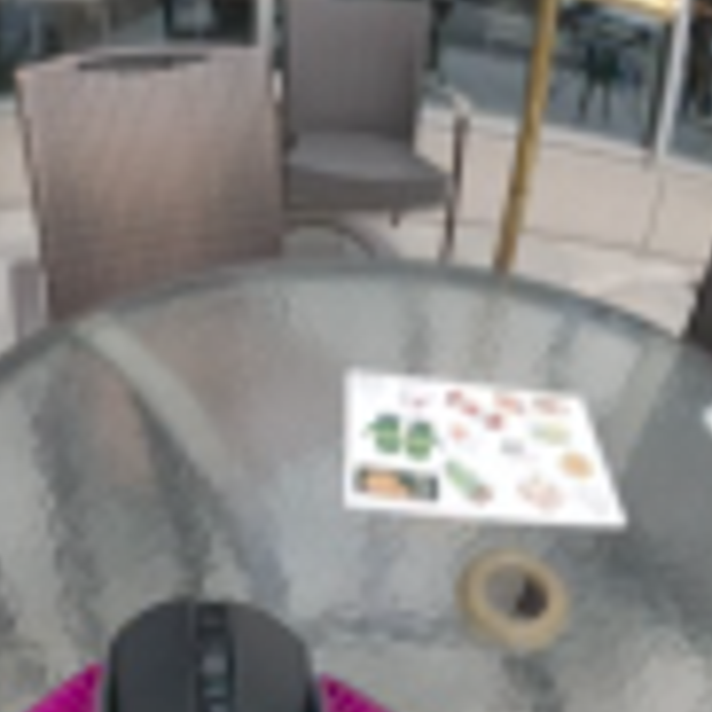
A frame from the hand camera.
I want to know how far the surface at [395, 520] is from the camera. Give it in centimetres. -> 46.2 cm
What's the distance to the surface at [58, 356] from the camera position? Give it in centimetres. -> 56.9 cm
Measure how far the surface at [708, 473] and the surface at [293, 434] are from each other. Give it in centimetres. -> 37.6 cm
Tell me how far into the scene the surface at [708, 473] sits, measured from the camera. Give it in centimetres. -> 55.3 cm
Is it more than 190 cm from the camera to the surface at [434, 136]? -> Yes
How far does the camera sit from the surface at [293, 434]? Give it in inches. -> 20.6 in
